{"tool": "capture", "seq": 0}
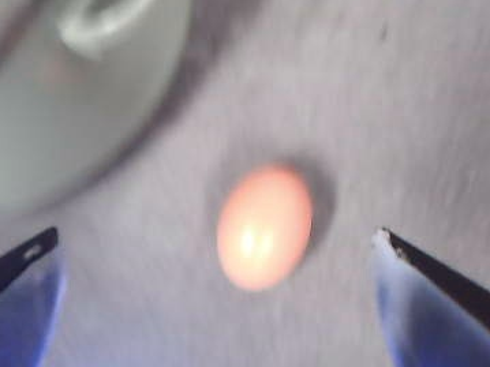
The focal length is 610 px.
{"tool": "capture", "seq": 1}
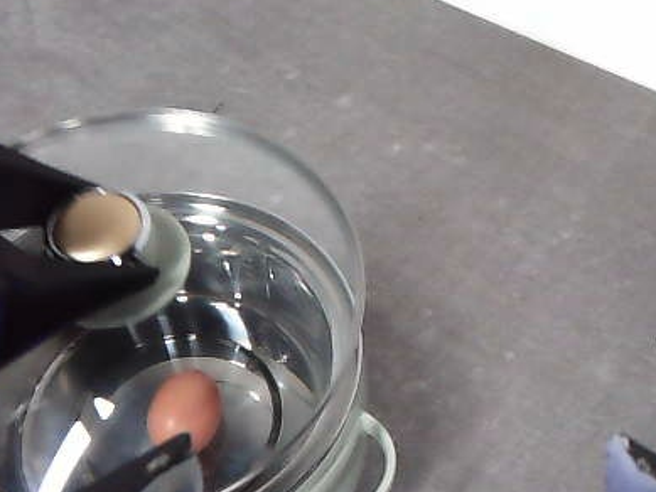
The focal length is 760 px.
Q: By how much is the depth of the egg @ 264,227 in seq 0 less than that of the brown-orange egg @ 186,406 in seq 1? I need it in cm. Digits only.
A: 17.5
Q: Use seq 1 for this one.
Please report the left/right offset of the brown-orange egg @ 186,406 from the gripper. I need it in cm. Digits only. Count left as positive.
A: 13.0
